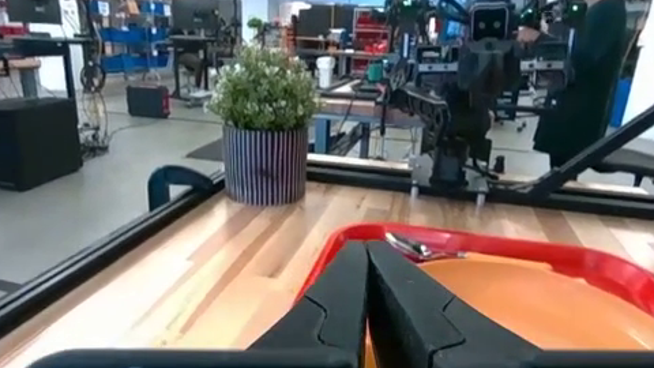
The spot at (296,15) appears at a camera distance of four hundred thirty-four centimetres.
The spot at (602,85) appears at a camera distance of one hundred sixty-five centimetres.
The spot at (61,11) appears at a camera distance of three hundred seventy-seven centimetres.
The spot at (269,259) appears at a camera distance of fifty-one centimetres.
